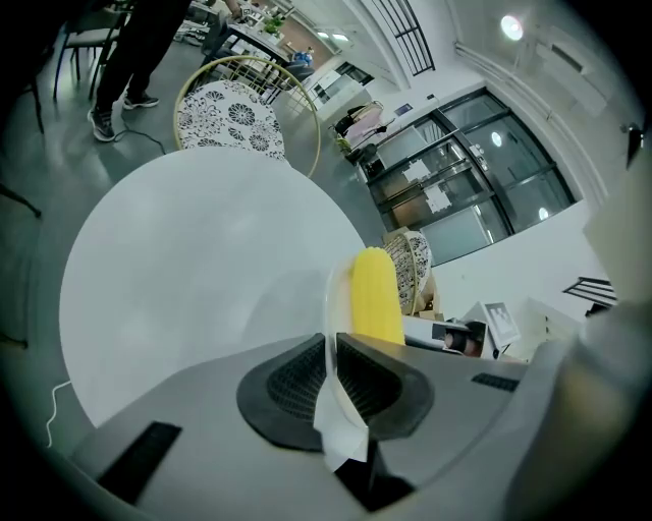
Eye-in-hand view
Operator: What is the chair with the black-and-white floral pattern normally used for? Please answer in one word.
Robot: Sitting
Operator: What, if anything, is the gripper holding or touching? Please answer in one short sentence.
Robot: The gripper is holding a thin white object between its fingers.
Operator: Calculate the distance from the surface at (437, 177) to the corn near (376, 296). Report lengths in centimetres. Leave out the unit.
Robot: 408
Operator: Is the surface at (449, 232) out past 100 centimeters from the camera?
Robot: Yep.
Operator: What's the distance from my viewpoint to the corn near (376, 296)? Report lengths in centimetres. Leave out the unit.
Robot: 14
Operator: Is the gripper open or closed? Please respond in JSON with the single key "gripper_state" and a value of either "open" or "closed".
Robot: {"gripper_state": "closed"}
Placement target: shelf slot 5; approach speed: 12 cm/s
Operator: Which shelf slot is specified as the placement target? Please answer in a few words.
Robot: Shelf slot 5
